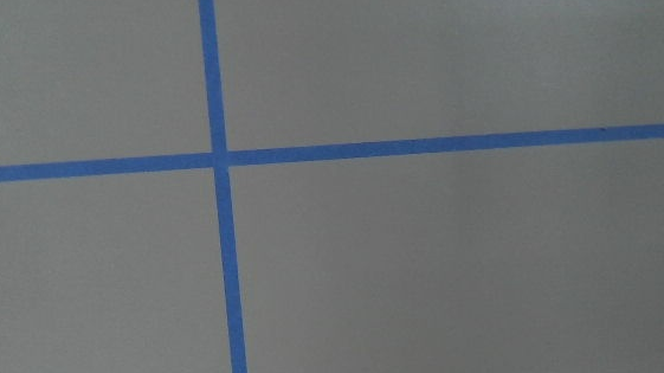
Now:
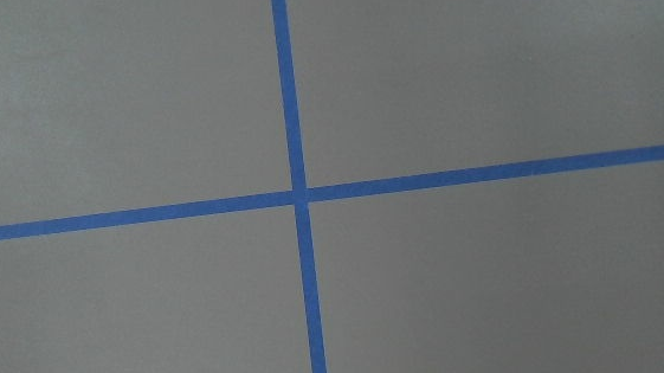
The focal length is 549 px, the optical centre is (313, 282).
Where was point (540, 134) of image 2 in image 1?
[463, 110]
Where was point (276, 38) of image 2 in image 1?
out of view
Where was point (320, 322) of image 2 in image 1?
[238, 292]
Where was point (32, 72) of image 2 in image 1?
out of view
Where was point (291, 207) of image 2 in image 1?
[210, 170]
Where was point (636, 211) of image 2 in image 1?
[549, 191]
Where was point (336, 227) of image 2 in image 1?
[257, 194]
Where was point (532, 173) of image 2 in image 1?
[454, 149]
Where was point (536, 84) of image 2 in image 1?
[461, 60]
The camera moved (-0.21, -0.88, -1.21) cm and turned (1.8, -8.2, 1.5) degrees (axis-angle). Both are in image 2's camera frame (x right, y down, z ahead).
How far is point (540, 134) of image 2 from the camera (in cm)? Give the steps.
In image 1: (463, 110)
Lens distortion: small
With the camera's turn undone = (463, 110) rotated by (-1.8, 8.2, -1.5) degrees = (545, 116)
Shift in y = 116 - 134 = -18 px
Pixels from centre = 116 - 282 = -166 px
Depth = (focal length × move down - pixels from centre × move ahead) / shift = (549 × (-0.88) - (-166) × (-1.21)) / (-18) = (-483.12 - 200.86) / (-18) = -683.98 / (-18) = 38.0 cm
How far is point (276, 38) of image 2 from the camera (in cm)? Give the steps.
In image 1: out of view, so can't triangulate
Depth by eye ≈ 38.3 cm
